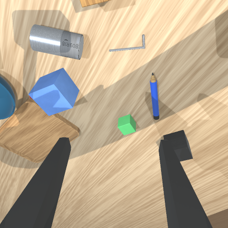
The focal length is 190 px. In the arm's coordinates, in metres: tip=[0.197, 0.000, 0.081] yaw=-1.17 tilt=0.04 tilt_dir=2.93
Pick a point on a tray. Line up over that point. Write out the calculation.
Tray: pixel (33, 132)
Spot straight below the gripper: (124, 41)
Error right in the image: about -0.190 m
Error up in the image: about -0.197 m
Image right, in the arm's axes = (cos(yaw), sin(yaw)) = (cos(-1.17), sin(-1.17)) = (0.390, -0.921)
Image up, in the arm's axes = (-sin(yaw), cos(yaw)) = (0.921, 0.390)
Move = error right * image right + error up * image up = -0.190 * (0.390, -0.921) + (-0.197) * (0.921, 0.390) = (-0.256, 0.098) m
Goal = tip + move = (0.197, 0.000) + (-0.256, 0.098) = (-0.059, 0.098) m
Distance to move = sqrt((-0.256)^2 + 0.098^2) = 0.274 m
Lined up to begin with (within 0.02 m)? 0.274 >= 0.02, so no
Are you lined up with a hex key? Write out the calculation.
Hex key: pixel (131, 48)
Spot straight below the gripper: (124, 41)
Error right in the image: about 0.010 m
Error up in the image: about -0.007 m
Image right, in the arm's axes = (cos(yaw), sin(yaw)) = (cos(-1.17), sin(-1.17)) = (0.390, -0.921)
Image up, in the arm's axes = (-sin(yaw), cos(yaw)) = (0.921, 0.390)
Move = error right * image right + error up * image up = 0.010 * (0.390, -0.921) + (-0.007) * (0.921, 0.390) = (-0.003, -0.012) m
Goal = tip + move = (0.197, 0.000) + (-0.003, -0.012) = (0.194, -0.012) m
Distance to move = sqrt((-0.003)^2 + (-0.012)^2) = 0.012 m
Lined up (within 0.02 m)? 0.012 < 0.02, so yes
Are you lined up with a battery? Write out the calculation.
Battery: pixel (56, 42)
Spot straight below the gripper: (124, 41)
Error right in the image: about -0.084 m
Error up in the image: about 0.010 m
Image right, in the arm's axes = (cos(yaw), sin(yaw)) = (cos(-1.17), sin(-1.17)) = (0.390, -0.921)
Image up, in the arm's axes = (-sin(yaw), cos(yaw)) = (0.921, 0.390)
Move = error right * image right + error up * image up = -0.084 * (0.390, -0.921) + 0.010 * (0.921, 0.390) = (-0.024, 0.081) m
Goal = tip + move = (0.197, 0.000) + (-0.024, 0.081) = (0.173, 0.081) m
Distance to move = sqrt((-0.024)^2 + 0.081^2) = 0.084 m
Lined up (within 0.02 m)? 0.084 >= 0.02, so no
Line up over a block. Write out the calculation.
Block: pixel (180, 145)
Spot straight below the gripper: (124, 41)
Error right in the image: about 0.110 m
Error up in the image: about -0.179 m
Image right, in the arm's axes = (cos(yaw), sin(yaw)) = (cos(-1.17), sin(-1.17)) = (0.390, -0.921)
Image up, in the arm's axes = (-sin(yaw), cos(yaw)) = (0.921, 0.390)
Move = error right * image right + error up * image up = 0.110 * (0.390, -0.921) + (-0.179) * (0.921, 0.390) = (-0.122, -0.171) m
Goal = tip + move = (0.197, 0.000) + (-0.122, -0.171) = (0.075, -0.171) m
Distance to move = sqrt((-0.122)^2 + (-0.171)^2) = 0.210 m
Lined up to begin with (within 0.02 m)? 0.210 >= 0.02, so no
